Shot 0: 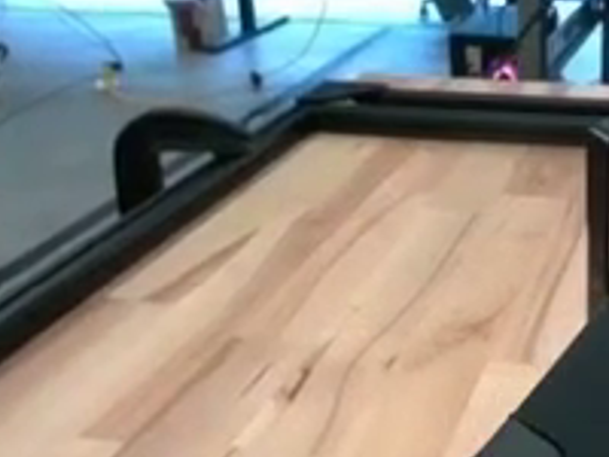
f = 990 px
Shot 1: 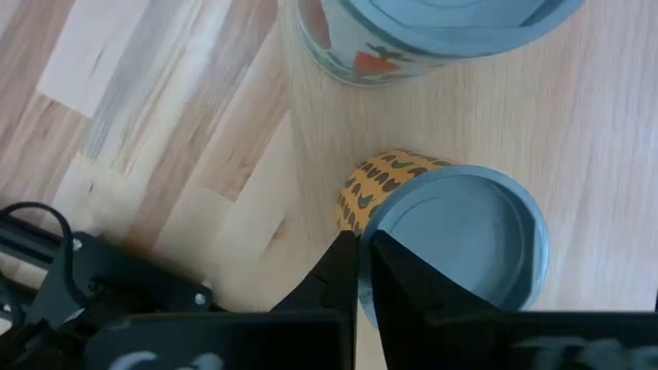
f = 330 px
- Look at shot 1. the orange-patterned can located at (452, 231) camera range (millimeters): 119
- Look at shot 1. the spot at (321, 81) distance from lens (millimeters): 142
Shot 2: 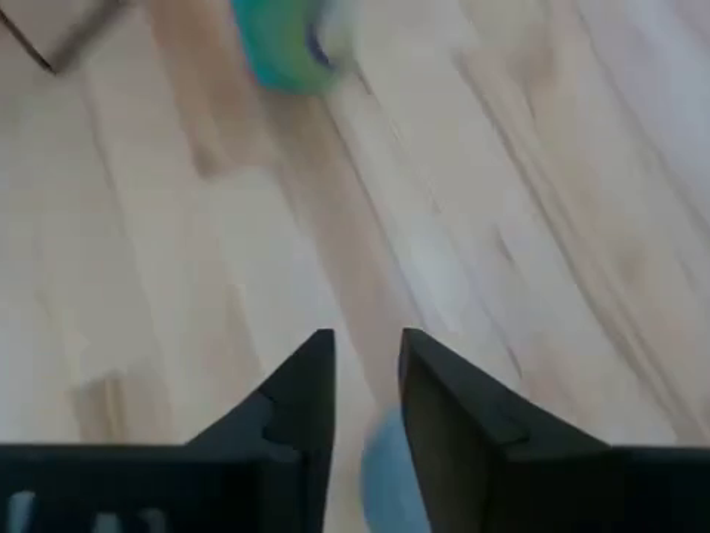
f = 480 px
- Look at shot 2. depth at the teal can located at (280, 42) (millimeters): 238
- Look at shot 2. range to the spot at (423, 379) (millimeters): 90
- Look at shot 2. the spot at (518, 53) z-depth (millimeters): 290
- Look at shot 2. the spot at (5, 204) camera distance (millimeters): 257
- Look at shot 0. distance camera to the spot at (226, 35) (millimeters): 4984
